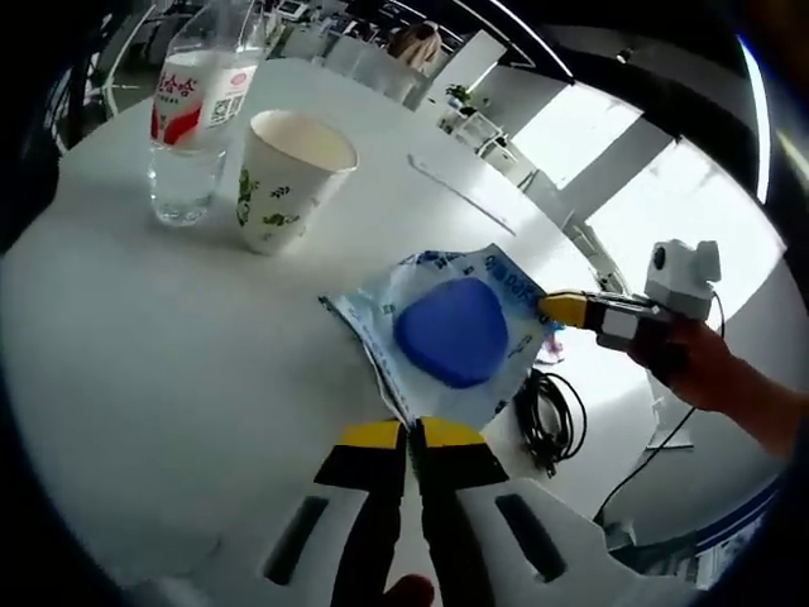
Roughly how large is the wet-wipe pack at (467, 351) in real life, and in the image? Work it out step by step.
True span ≈ 13.8 cm
Edge pixels: (408, 258), (501, 405)
Span in the image = sqrt((501 - 408)^2 + (405 - 258)^2) = 174 px
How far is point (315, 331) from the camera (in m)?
0.15
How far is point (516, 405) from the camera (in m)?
0.23
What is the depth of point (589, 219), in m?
2.41
